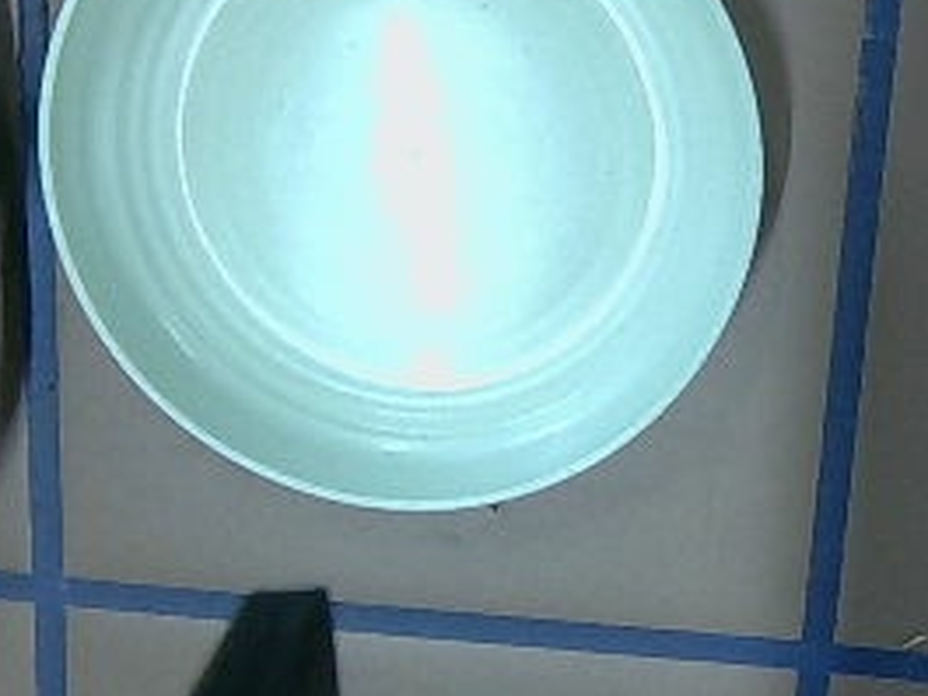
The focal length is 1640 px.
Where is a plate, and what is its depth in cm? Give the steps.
Pixel: (404, 155)
Opposite edges: (40, 150), (761, 150)
Size in pixels = 761 - 40 = 721 px
Actual size ≈ 19.4 cm
Distance = focal length * actual size / size in pixels = 1640 * 19.4 / 721 = 44.1 cm
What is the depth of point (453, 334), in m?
0.469
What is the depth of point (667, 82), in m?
0.446
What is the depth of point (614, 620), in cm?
50.0
